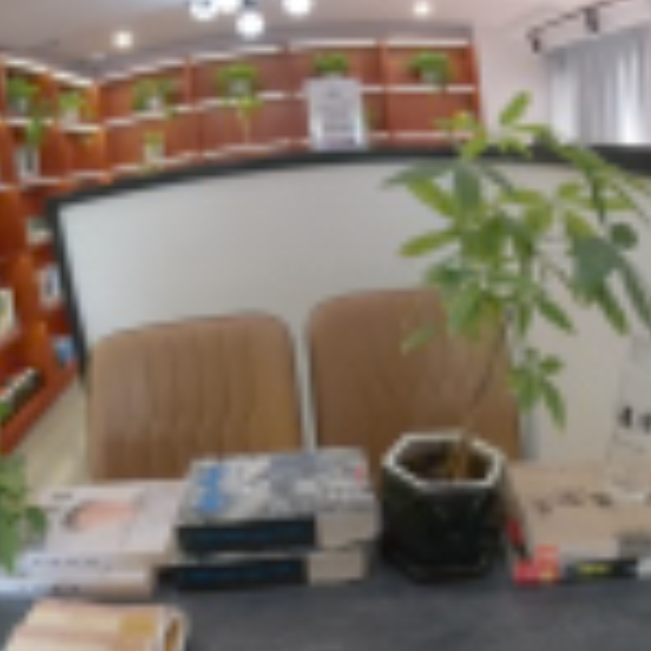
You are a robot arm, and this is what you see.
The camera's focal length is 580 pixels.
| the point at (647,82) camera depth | 2.940 m |
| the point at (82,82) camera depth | 4.222 m |
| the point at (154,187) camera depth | 1.539 m |
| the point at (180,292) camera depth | 1.606 m |
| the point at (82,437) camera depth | 2.941 m |
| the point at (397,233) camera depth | 1.591 m |
